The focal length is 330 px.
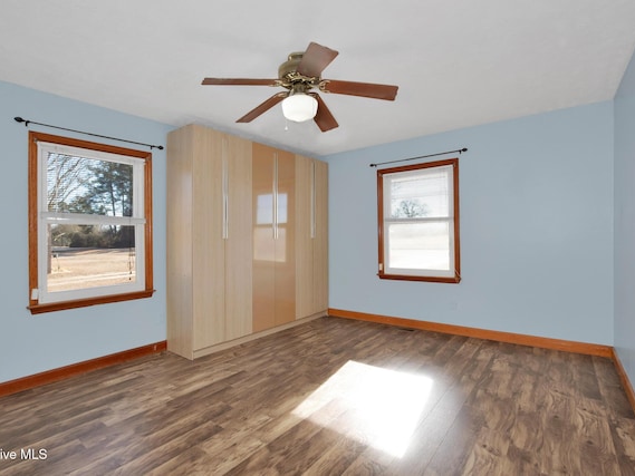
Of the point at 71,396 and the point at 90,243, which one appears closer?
the point at 71,396

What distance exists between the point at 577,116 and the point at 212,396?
15.1ft

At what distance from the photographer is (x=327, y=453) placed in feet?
6.44

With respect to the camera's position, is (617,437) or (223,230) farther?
(223,230)

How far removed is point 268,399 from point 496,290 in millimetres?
3056

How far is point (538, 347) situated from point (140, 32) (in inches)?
191

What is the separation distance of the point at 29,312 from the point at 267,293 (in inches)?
96.1

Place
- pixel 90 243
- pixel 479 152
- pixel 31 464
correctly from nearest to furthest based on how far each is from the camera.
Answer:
pixel 31 464
pixel 90 243
pixel 479 152

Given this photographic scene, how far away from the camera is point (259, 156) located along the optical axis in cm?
425

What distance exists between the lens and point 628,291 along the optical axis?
2.81 meters

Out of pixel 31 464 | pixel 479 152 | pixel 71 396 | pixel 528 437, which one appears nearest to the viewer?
pixel 31 464

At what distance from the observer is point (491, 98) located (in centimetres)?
338

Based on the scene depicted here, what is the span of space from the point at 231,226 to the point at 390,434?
8.83 ft

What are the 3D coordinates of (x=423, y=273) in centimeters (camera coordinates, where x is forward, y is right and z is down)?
(465, 147, 50)

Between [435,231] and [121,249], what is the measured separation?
12.9ft

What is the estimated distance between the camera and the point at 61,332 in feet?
9.68

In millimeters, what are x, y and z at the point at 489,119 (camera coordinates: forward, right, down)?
(4029, 2050, -1416)

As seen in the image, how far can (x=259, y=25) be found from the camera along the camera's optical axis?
2.07 metres

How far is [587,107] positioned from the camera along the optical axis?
3.63 m

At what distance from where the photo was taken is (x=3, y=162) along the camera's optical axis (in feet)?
8.67

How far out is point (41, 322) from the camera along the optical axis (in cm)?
283

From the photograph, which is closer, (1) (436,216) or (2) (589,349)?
(2) (589,349)

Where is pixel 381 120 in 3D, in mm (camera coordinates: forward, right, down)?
(3924, 745, -1387)
